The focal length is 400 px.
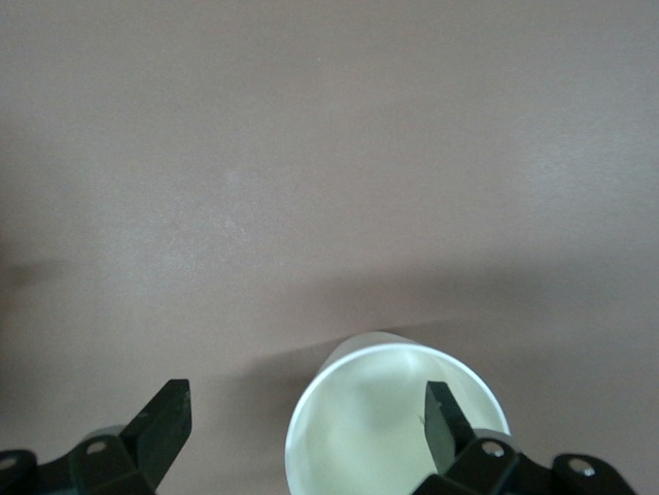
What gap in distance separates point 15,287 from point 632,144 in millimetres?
353

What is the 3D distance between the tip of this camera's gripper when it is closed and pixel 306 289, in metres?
0.07

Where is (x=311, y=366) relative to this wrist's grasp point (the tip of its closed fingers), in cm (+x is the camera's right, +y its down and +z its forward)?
(-0.1, 0.0, 5.4)

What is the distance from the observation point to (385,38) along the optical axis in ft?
0.73

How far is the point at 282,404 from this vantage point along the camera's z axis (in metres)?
0.22

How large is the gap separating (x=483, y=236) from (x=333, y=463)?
0.14 m

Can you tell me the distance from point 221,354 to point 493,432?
0.494 ft

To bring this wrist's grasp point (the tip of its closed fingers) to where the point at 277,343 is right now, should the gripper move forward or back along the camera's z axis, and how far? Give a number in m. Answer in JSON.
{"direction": "forward", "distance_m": 0.055}

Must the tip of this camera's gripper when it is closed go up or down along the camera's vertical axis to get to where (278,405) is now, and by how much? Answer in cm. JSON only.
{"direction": "down", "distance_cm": 2.2}

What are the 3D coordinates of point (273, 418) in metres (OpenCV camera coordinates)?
(-0.033, 0.091, 0.218)

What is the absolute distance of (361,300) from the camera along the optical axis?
219 mm

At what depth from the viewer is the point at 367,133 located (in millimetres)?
221

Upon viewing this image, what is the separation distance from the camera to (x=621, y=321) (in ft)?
0.72

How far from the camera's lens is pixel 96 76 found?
223 millimetres

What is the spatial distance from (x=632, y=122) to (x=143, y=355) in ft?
0.99

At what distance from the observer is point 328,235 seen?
8.67 inches

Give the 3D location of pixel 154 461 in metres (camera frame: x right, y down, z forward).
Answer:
(-0.055, 0.064, 0.122)

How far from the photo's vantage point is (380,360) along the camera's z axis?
0.21m

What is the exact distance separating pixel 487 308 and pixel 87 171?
0.23m

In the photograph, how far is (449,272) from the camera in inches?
8.63

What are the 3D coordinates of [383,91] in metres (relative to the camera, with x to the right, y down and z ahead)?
(0.028, -0.090, 0.222)

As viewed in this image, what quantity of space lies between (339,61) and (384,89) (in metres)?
0.03
